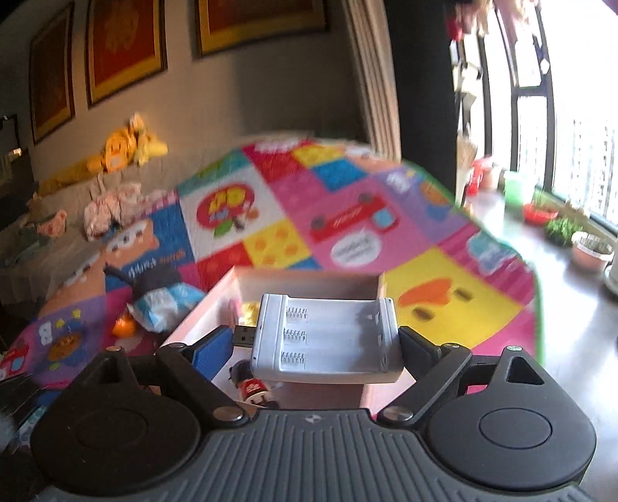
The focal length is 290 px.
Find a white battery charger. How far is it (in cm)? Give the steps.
Position in the image: (328, 340)
Endpoints: (253, 338), (399, 340)
Span in the image = √((399 - 253)² + (340 - 338)²) = 146 px
Actual span ≈ 6.4 cm
Distance from the camera = focal length · actual span / span in the image = 290 · 6.4 / 146 = 12.7 cm
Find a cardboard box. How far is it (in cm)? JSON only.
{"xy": [309, 275], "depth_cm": 35.0}
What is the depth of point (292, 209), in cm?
54.8
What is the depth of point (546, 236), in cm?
162.5
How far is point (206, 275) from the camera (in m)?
0.48
